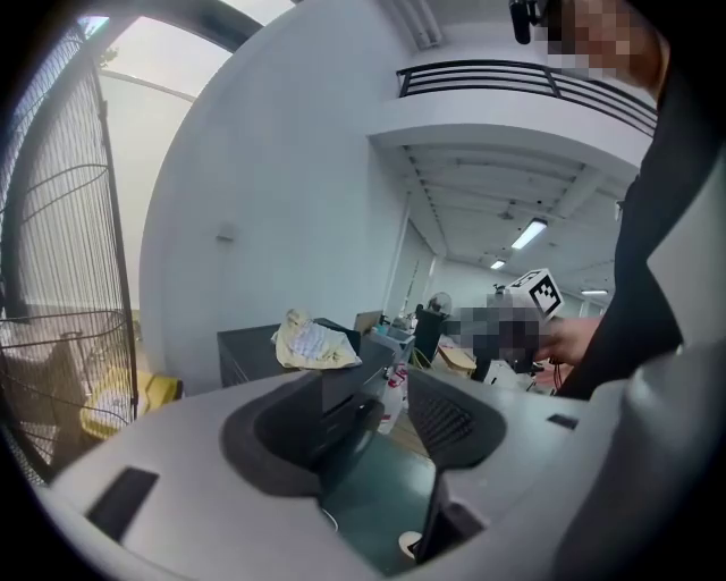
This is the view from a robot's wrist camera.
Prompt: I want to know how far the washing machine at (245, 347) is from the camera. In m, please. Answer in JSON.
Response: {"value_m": 0.504}

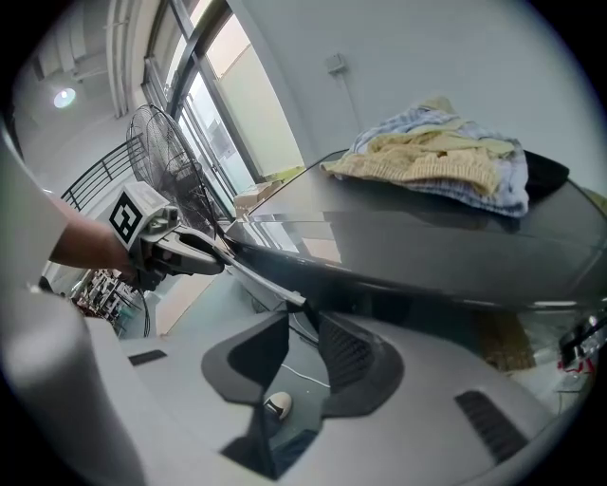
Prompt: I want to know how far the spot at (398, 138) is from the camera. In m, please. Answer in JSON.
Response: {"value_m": 0.123}

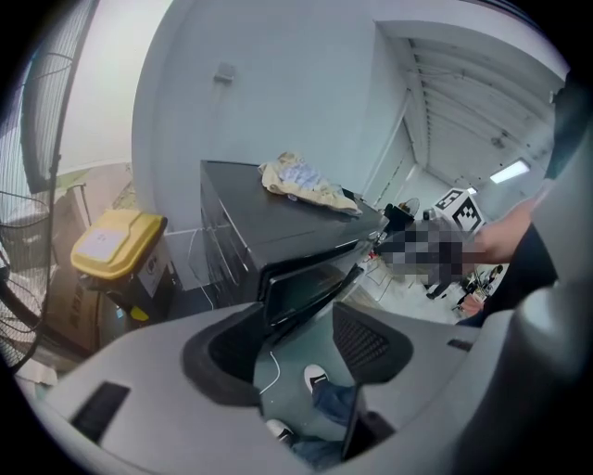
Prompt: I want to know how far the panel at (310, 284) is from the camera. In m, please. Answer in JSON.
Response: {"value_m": 0.210}

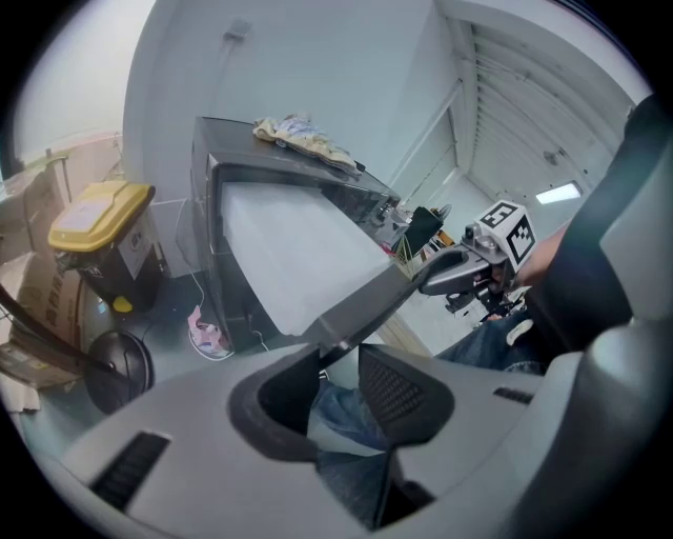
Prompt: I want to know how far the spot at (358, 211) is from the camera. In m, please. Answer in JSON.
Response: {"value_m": 0.379}

